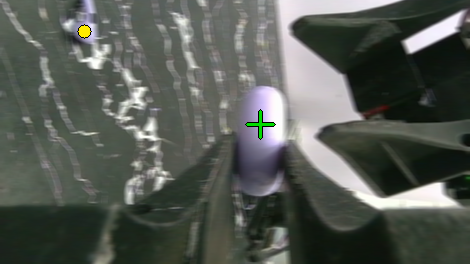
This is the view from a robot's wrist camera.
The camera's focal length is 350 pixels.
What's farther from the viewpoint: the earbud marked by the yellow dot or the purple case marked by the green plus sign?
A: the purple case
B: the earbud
B: the earbud
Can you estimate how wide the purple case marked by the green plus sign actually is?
20 millimetres
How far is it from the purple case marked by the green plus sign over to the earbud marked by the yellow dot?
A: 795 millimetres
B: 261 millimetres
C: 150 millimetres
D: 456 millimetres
C: 150 millimetres
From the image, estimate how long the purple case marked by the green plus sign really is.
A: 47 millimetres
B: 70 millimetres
A: 47 millimetres
